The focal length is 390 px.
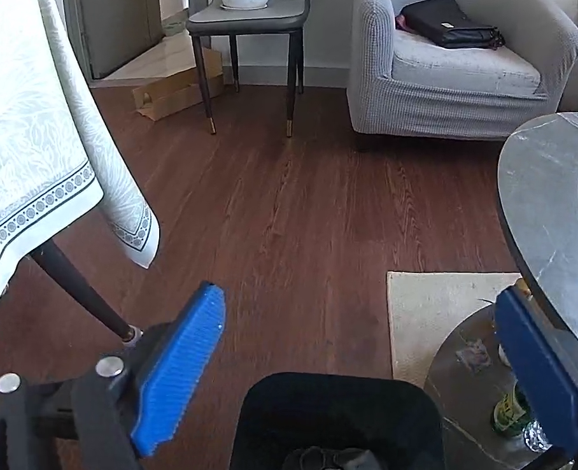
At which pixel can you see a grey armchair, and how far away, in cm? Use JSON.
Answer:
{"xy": [456, 54], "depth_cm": 100.3}

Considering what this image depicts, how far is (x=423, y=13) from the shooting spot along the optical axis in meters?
1.167

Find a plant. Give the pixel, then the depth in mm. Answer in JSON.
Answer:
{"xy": [258, 3], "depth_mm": 1207}

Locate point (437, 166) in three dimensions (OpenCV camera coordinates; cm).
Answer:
(48.5, -22.1, 120.7)

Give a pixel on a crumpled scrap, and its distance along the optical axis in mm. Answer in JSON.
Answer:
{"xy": [475, 356], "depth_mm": 575}

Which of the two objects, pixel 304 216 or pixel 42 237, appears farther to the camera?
pixel 304 216

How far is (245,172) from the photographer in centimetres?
123.2

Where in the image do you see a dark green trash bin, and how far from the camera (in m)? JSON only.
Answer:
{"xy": [258, 449], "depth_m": 0.465}

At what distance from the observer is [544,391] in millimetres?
74

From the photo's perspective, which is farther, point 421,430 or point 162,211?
point 162,211

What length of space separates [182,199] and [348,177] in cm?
51.3

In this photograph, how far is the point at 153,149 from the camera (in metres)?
1.363

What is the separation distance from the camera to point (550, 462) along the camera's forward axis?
271 millimetres

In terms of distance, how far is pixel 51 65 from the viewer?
33.1 centimetres

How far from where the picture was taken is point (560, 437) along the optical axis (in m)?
0.062

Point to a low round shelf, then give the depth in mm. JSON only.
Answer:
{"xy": [462, 404], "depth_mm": 519}

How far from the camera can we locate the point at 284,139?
4.474 ft

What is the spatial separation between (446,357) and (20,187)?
63.6 centimetres

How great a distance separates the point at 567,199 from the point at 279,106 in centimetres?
143.4

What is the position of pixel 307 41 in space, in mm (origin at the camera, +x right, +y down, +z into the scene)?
(61, -833, 1553)

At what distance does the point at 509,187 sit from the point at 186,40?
269.5cm

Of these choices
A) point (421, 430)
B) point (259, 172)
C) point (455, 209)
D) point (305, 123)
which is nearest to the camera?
point (421, 430)
